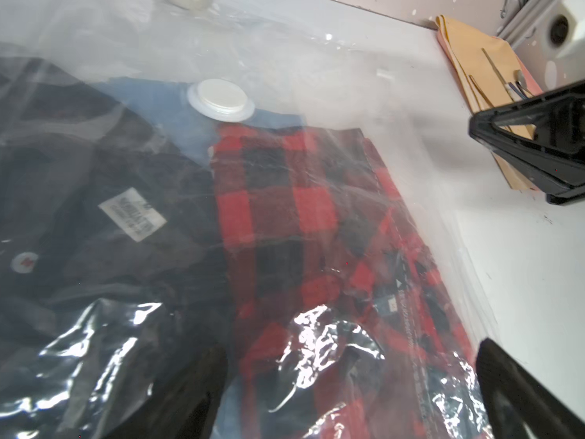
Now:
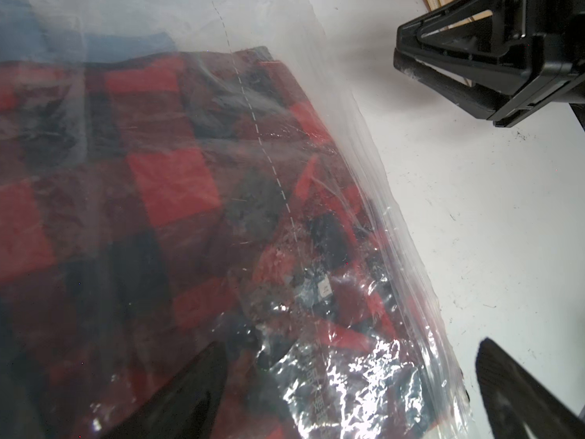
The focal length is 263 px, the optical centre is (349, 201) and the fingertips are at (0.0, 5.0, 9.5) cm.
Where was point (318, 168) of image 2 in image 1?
[394, 215]
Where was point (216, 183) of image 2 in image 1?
[333, 212]
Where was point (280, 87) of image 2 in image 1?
[369, 156]
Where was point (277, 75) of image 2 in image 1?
[367, 148]
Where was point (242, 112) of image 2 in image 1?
[348, 169]
